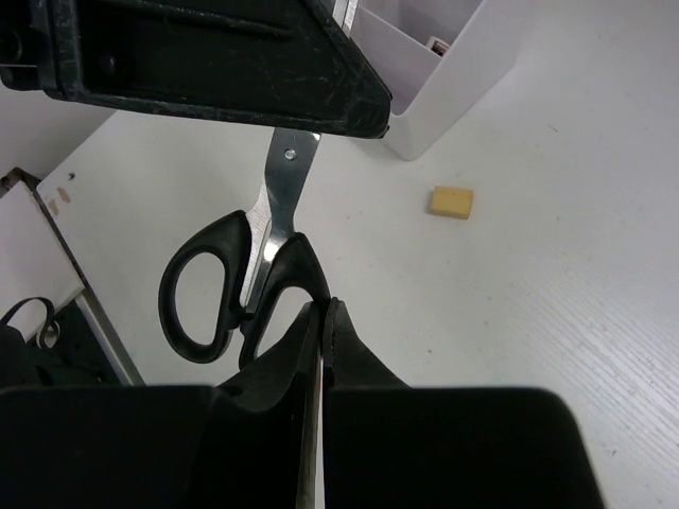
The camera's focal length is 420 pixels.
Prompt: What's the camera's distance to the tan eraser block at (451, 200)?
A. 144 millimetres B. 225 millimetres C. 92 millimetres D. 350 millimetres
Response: D

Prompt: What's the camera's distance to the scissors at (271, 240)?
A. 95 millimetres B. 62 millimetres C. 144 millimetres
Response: C

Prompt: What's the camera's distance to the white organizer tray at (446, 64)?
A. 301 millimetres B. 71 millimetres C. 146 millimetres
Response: A

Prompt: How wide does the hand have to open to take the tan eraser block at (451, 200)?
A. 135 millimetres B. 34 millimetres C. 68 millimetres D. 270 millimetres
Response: B

